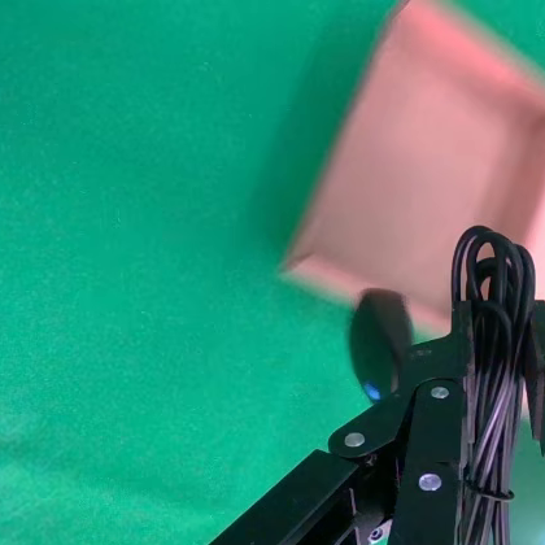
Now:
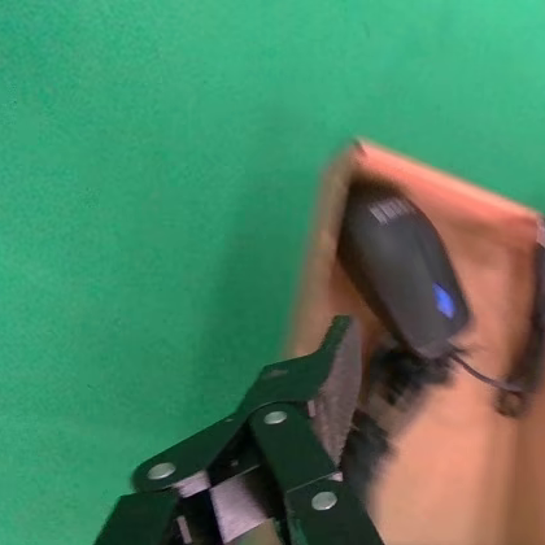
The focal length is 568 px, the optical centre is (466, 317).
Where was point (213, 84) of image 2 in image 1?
out of view
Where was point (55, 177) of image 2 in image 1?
out of view
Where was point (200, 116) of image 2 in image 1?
out of view
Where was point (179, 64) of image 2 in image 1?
out of view
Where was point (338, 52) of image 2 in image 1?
out of view
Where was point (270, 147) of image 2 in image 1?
out of view
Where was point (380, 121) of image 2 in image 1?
out of view
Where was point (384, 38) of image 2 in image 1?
out of view
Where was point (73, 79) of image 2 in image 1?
out of view
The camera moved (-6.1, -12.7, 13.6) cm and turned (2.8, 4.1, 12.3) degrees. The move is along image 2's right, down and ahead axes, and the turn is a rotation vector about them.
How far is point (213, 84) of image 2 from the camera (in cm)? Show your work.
In image 1: out of view, so can't triangulate
Depth ~ 30.8 cm
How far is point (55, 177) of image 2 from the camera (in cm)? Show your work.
In image 1: out of view, so can't triangulate
Depth ~ 26.2 cm
